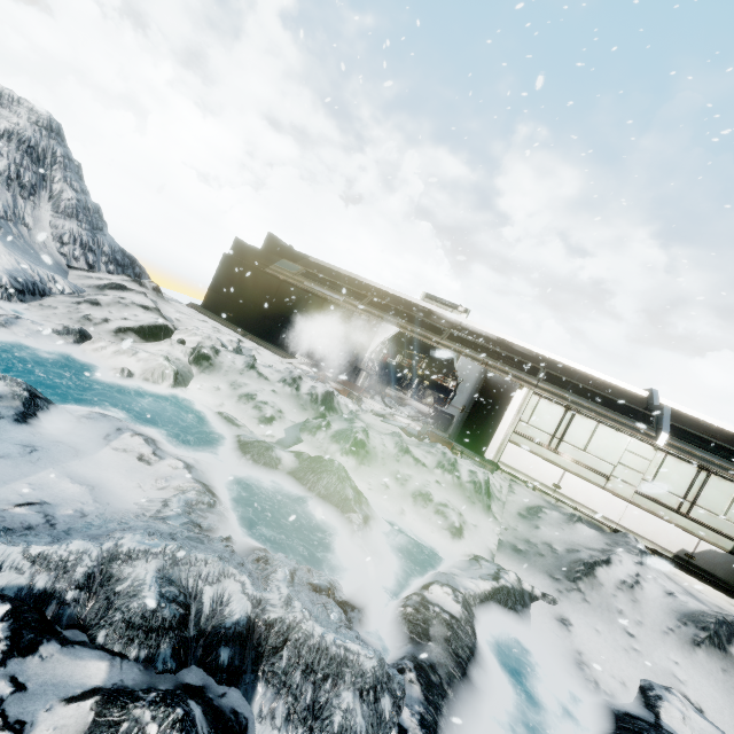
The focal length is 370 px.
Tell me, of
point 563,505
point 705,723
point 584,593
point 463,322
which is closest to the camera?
point 705,723

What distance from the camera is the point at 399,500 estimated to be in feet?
26.2

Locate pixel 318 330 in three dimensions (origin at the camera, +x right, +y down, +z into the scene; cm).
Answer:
(-197, -146, 1485)

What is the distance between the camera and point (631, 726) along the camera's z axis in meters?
4.49

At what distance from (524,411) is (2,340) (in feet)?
44.0

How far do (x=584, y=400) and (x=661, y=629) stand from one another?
6.57 m

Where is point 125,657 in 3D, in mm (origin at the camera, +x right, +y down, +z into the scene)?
(-1742, 2098, 2648)

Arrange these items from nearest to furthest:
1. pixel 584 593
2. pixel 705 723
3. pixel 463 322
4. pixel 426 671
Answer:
pixel 426 671 < pixel 705 723 < pixel 584 593 < pixel 463 322

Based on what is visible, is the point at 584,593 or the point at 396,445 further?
the point at 396,445

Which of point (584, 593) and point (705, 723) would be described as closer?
point (705, 723)

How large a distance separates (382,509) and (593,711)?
416 cm

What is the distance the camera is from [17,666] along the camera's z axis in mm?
2240

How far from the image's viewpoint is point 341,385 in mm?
13523

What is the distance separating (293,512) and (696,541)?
11.2 m

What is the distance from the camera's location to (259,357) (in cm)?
1310

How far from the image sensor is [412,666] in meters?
3.86

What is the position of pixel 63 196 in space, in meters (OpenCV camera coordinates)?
(-11.38, -6.39, 13.77)

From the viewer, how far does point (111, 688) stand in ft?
7.75

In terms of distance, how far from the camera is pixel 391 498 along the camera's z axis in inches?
314

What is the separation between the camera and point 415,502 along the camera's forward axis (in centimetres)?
800

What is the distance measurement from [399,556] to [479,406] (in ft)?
23.6

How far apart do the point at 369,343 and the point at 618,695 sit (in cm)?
1068

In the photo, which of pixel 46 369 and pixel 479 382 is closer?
pixel 46 369
